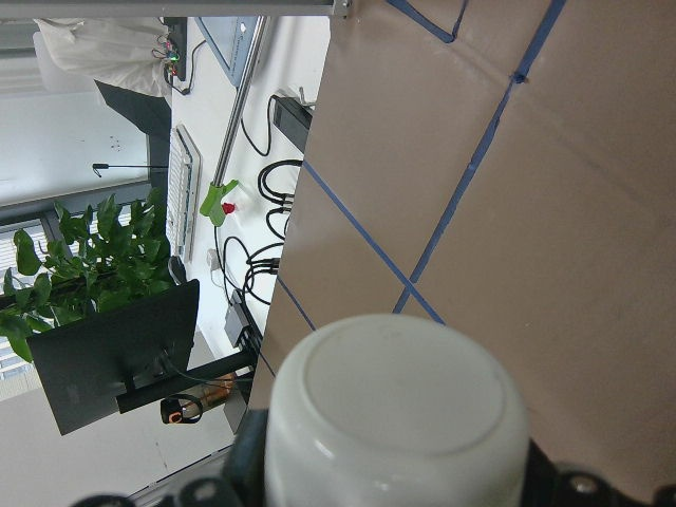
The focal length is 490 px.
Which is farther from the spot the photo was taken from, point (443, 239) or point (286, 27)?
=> Point (286, 27)
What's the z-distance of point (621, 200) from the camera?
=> 341 mm
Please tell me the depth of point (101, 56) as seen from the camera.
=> 1409 mm
